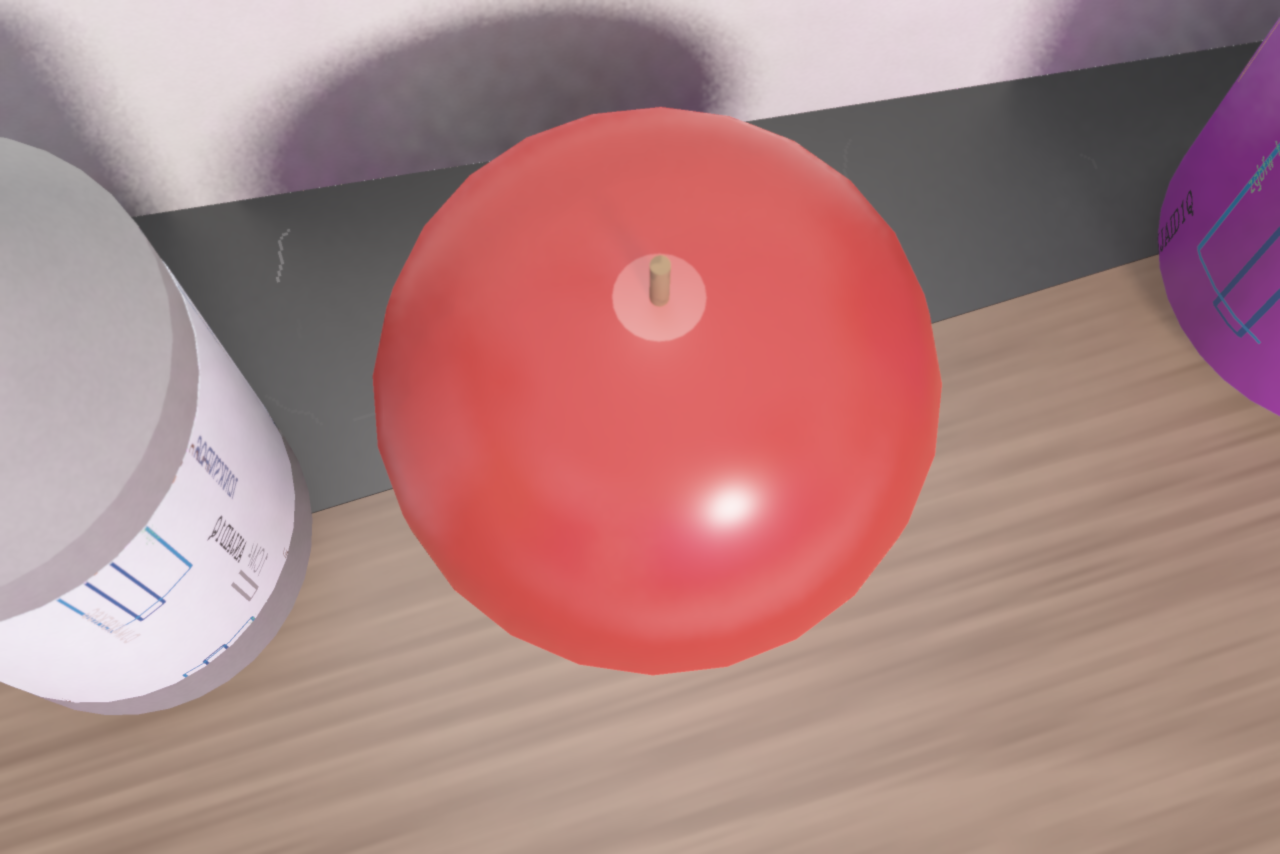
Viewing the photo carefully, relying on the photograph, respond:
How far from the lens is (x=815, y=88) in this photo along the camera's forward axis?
0.944 feet

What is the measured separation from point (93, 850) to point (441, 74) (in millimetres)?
130

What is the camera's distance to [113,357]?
18.4cm

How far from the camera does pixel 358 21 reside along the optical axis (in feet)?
0.800

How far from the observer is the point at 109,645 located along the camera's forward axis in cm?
22.0

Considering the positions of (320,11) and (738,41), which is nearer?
(320,11)

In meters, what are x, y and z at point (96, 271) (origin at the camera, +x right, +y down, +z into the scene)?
(-0.059, -0.017, 0.186)

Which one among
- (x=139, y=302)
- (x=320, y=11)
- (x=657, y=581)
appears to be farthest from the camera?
(x=320, y=11)

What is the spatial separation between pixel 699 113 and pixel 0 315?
0.326 feet

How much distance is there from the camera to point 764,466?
0.207 meters

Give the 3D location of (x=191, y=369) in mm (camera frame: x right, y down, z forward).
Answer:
(-53, -7, 200)

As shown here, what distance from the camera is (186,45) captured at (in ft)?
0.794

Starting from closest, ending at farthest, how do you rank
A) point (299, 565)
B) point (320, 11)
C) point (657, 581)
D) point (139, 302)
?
point (139, 302) < point (657, 581) < point (320, 11) < point (299, 565)

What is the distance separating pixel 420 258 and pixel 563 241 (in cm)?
2.5

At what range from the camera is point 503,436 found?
209 millimetres

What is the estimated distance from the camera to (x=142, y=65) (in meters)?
0.245

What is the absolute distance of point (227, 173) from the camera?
0.921 ft

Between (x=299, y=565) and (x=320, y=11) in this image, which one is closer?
(x=320, y=11)

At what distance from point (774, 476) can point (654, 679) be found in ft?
0.230

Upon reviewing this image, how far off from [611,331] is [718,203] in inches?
0.87

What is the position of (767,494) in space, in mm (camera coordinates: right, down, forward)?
(16, 8, 208)

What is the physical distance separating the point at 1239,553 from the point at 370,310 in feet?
0.482
